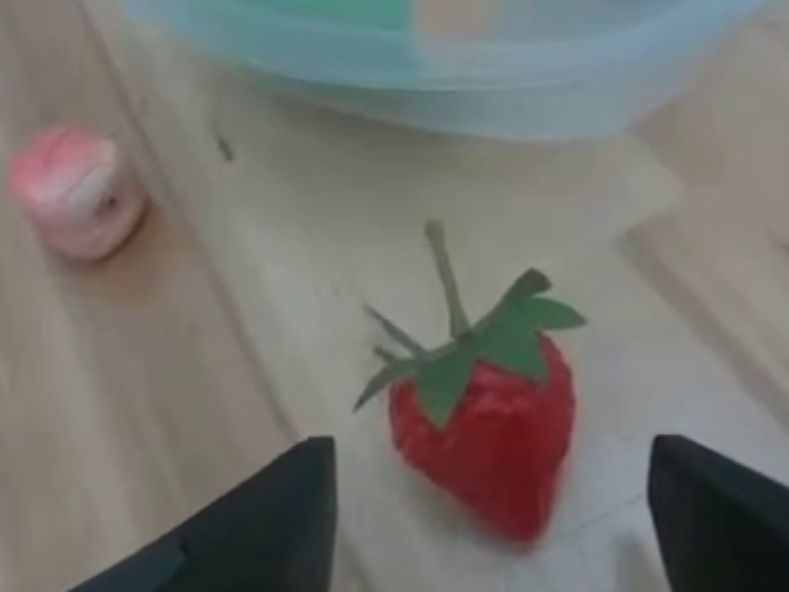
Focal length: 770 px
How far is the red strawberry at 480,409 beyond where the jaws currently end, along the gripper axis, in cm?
1.0 cm
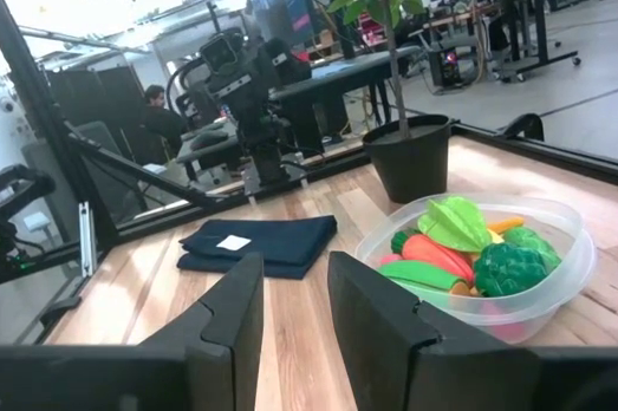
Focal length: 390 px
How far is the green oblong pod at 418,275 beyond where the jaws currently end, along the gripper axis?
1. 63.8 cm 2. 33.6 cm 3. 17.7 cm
3. 17.7 cm
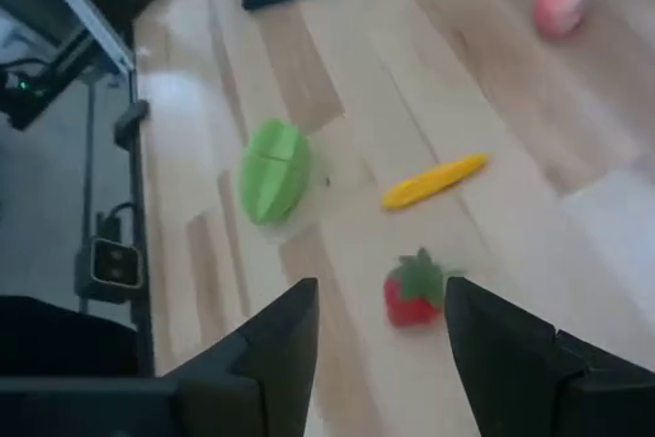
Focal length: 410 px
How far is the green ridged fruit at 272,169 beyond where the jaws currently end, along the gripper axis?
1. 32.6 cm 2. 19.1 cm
2. 19.1 cm
